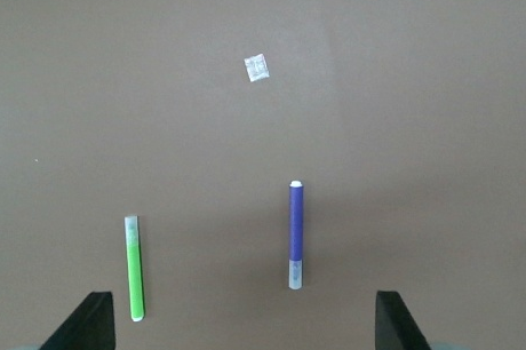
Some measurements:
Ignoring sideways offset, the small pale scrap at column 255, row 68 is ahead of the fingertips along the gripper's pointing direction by 39 centimeters.
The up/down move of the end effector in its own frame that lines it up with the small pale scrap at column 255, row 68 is 11 centimeters up.
